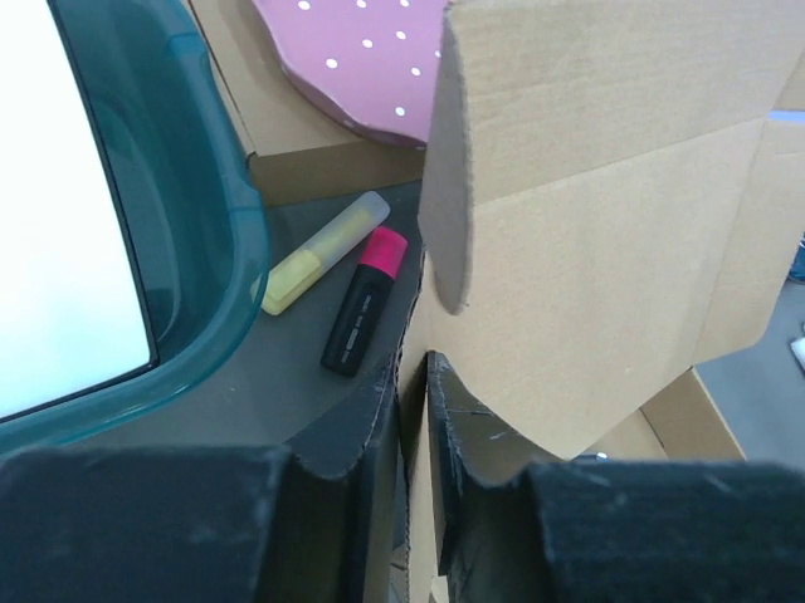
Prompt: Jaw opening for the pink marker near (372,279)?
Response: About 0.027 m across.

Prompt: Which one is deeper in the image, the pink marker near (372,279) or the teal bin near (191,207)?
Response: The pink marker.

